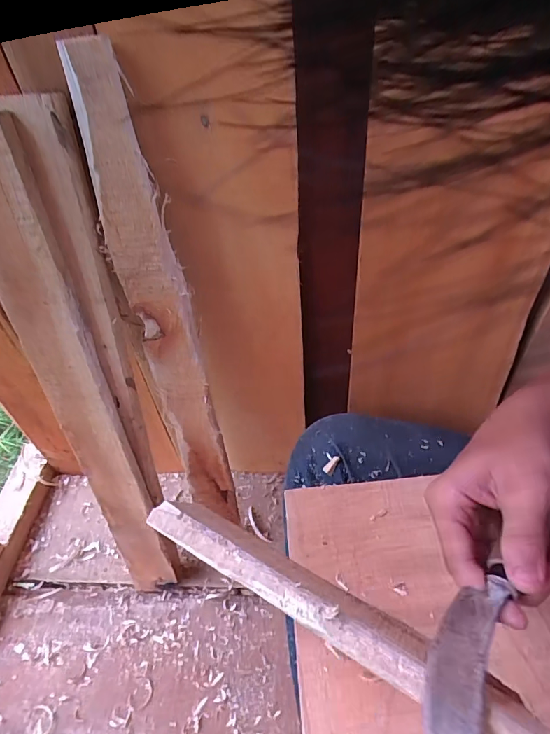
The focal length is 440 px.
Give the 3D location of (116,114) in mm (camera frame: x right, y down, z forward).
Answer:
(-102, -163, 282)

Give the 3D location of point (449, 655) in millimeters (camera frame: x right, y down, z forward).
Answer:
(83, 136, 206)

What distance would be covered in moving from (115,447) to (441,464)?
0.31 metres

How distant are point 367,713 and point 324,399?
301 mm

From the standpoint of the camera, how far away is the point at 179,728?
449mm

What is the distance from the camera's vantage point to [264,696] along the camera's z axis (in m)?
0.46

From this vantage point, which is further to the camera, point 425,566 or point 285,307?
point 285,307

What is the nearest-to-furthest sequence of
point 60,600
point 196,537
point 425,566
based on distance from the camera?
point 196,537 < point 425,566 < point 60,600

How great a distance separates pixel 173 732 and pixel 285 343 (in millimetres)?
415

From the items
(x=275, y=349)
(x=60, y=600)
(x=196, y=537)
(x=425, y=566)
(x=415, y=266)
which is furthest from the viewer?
(x=60, y=600)

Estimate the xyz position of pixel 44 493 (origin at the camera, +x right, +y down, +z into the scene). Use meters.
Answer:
(-0.323, 0.177, 0.613)

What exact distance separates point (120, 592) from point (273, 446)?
0.26 meters

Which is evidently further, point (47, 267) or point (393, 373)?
point (393, 373)

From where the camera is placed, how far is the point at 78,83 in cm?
27.4

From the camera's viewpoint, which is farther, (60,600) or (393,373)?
(60,600)

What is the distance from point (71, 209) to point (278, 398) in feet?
0.93

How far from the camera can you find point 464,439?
0.45 metres

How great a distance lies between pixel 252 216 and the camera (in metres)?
0.35

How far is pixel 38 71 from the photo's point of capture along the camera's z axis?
0.926 ft

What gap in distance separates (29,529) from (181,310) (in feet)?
1.41

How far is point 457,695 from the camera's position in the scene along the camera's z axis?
192mm

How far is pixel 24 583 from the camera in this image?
55.3cm

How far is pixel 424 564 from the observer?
0.33 m
